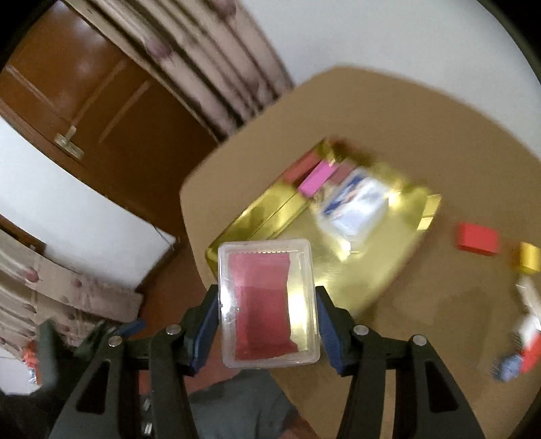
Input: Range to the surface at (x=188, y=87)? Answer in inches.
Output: 23 inches
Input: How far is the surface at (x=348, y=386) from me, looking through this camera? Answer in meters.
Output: 0.16 meters
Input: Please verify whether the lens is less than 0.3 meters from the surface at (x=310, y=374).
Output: Yes
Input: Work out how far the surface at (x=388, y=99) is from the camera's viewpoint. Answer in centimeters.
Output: 29 centimeters
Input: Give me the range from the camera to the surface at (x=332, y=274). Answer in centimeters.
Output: 22 centimeters
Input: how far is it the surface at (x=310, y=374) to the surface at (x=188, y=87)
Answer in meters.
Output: 0.88 meters
